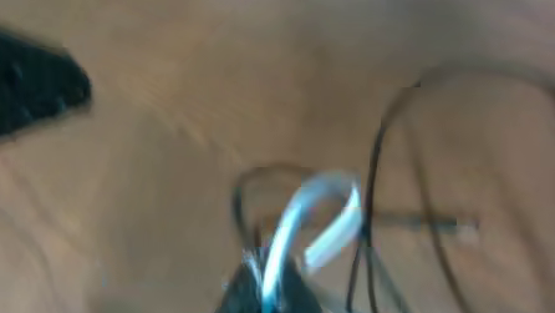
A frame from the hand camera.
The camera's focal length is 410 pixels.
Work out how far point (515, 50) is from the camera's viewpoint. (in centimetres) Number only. 34.1
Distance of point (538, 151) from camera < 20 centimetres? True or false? False
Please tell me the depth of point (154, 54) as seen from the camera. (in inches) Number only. 23.3
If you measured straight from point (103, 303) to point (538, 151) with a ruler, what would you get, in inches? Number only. 17.5
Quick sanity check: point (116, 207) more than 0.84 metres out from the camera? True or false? False
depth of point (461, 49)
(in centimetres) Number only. 36.4
